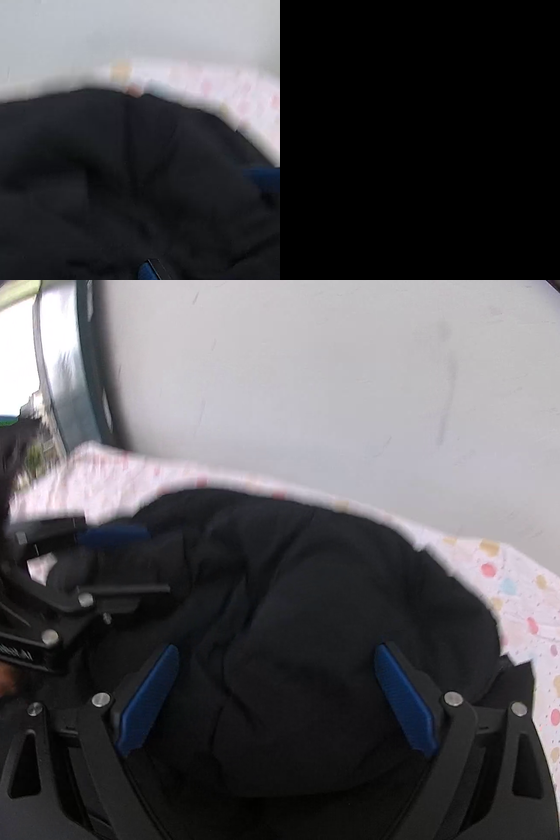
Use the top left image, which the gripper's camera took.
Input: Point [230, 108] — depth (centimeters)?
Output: approximately 56.7 centimeters
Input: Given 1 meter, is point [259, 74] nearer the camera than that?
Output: yes
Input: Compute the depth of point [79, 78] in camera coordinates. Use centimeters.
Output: approximately 54.1 centimeters
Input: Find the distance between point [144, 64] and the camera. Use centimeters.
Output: approximately 50.2 centimeters
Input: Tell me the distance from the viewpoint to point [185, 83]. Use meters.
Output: approximately 0.532 meters
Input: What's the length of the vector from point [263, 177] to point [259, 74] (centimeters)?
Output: approximately 68.6 centimeters
